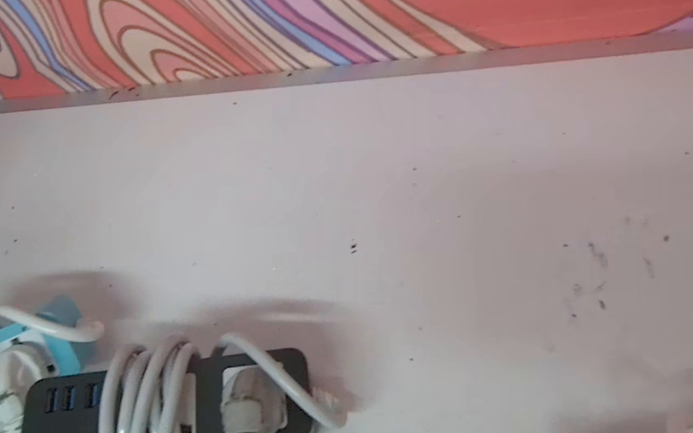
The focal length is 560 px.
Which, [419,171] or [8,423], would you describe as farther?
[419,171]

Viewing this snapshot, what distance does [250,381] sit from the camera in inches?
11.22

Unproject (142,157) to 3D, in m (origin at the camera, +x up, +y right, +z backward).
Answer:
(0.049, -0.187, -0.497)

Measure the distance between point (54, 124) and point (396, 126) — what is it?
1.185 feet

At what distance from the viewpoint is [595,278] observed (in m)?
0.333

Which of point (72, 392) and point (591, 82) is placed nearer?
point (72, 392)

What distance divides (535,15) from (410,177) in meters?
0.165

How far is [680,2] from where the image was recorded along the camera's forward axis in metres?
0.416

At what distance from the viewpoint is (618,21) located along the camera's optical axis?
1.433ft

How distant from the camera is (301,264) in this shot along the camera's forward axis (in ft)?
1.285

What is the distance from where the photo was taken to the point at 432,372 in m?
0.329

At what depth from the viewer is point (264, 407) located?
0.280 metres

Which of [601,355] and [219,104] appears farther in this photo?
[219,104]

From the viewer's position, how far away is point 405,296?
359mm

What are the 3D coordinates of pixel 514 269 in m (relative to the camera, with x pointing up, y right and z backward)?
(-0.031, 0.103, -0.349)

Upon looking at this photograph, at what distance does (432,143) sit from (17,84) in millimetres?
481

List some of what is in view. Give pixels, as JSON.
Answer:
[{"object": "grey cord", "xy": [149, 417]}]

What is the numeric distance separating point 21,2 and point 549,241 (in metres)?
0.514
